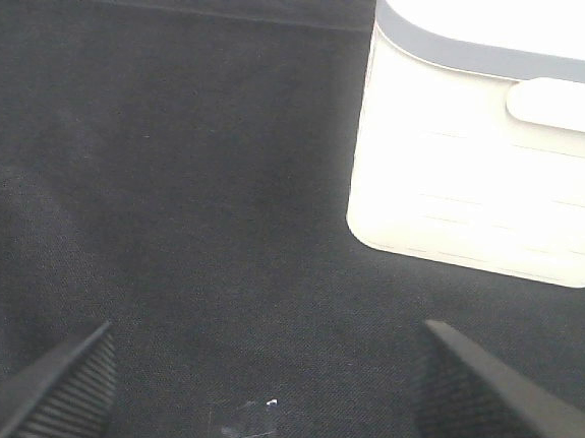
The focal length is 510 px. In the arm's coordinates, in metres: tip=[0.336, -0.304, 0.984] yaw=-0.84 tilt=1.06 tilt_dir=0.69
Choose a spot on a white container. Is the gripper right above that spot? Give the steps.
White container: at (477, 152)
Spot straight below the gripper: below the image
Error right in the image ≈ 0.151 m
Error up in the image ≈ 0.196 m
Image right, in the arm's axes = (cos(yaw), sin(yaw)) = (cos(-0.84), sin(-0.84)) = (0.667, -0.745)
Image up, in the arm's axes = (-sin(yaw), cos(yaw)) = (0.745, 0.667)
Move = error right × image right + error up × image up = 0.151 × (0.667, -0.745) + 0.196 × (0.745, 0.667) = (0.247, 0.018) m
Goal = tip + move = (0.336, -0.304) + (0.247, 0.018) = (0.583, -0.286) m
Length of the move = √(0.247² + 0.018²) = 0.248 m
Lined up (within 0.02 m)? 0.248 ≥ 0.02, so no
